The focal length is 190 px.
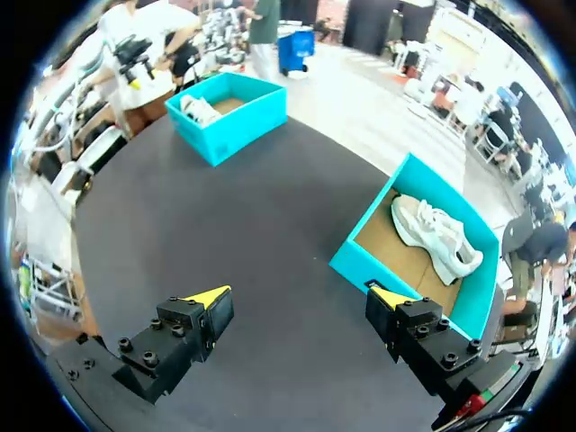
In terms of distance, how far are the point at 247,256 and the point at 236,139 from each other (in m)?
0.334

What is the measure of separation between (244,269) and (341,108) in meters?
2.393

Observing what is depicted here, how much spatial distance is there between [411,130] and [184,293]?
281.2 cm

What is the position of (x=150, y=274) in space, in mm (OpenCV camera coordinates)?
(-368, 132, 345)

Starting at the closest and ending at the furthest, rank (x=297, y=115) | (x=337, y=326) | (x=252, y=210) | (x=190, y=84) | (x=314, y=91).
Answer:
(x=337, y=326) → (x=252, y=210) → (x=190, y=84) → (x=297, y=115) → (x=314, y=91)

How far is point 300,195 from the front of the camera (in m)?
0.467

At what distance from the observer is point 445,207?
39.0 cm

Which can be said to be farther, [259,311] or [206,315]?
[259,311]

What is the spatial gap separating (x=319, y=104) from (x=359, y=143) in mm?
835

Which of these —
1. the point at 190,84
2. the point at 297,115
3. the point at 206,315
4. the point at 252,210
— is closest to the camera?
the point at 206,315

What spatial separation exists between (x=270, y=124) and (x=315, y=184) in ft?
0.872

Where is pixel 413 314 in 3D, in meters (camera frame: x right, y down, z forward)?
(0.049, 0.040, 0.064)

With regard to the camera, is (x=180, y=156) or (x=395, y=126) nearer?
(x=180, y=156)

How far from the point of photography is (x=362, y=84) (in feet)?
8.619

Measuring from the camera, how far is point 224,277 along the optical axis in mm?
365

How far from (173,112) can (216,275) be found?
548 mm

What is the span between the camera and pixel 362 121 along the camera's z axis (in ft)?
6.472

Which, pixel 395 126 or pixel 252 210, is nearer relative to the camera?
pixel 252 210

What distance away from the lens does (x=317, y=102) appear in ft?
6.943

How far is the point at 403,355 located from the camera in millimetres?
59

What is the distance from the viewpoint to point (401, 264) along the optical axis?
1.302ft

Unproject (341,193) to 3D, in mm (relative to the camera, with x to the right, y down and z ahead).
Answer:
(106, -71, 478)

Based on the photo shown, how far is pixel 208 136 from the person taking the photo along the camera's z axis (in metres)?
0.403
